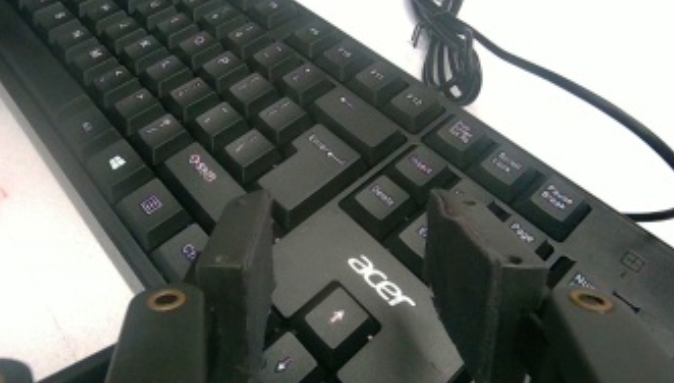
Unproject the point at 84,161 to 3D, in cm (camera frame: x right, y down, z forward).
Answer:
(-9.0, -1.1, 15.2)

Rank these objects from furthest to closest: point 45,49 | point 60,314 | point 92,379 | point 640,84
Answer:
point 640,84 → point 45,49 → point 60,314 → point 92,379

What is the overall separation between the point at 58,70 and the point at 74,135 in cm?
4.2

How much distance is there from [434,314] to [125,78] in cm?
14.7

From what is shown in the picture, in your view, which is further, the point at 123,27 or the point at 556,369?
the point at 123,27

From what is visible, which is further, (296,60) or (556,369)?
(296,60)

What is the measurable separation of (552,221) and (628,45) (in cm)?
14.9

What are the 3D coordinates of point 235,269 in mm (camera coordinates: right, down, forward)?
(-17, 13, 71)

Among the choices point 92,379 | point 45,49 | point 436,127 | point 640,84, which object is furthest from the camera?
point 640,84

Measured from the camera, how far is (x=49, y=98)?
17.0 centimetres

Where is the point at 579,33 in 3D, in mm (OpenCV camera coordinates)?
(126, -83, 240)

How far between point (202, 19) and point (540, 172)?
0.506ft

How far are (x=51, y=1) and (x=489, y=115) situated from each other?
212 mm

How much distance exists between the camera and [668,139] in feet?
0.64

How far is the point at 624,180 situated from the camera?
18.1 centimetres

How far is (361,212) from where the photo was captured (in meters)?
0.14

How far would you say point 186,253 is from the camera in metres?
0.13

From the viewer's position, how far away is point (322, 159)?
15.2 centimetres

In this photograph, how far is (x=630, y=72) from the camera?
0.22 meters

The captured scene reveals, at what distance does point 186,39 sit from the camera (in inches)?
7.44

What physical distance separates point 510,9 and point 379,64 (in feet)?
0.38

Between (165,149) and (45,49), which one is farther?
(45,49)

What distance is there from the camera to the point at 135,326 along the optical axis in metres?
0.06
